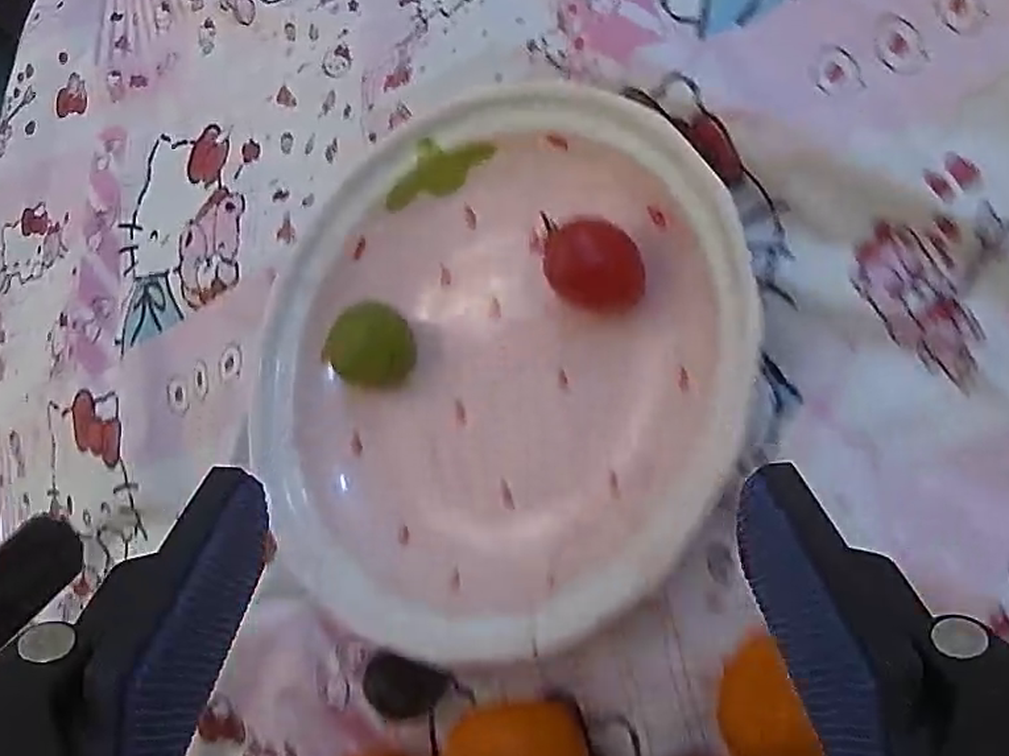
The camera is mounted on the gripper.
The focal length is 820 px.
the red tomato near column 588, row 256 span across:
3.1 centimetres.
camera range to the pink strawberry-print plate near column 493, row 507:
26.7 centimetres.
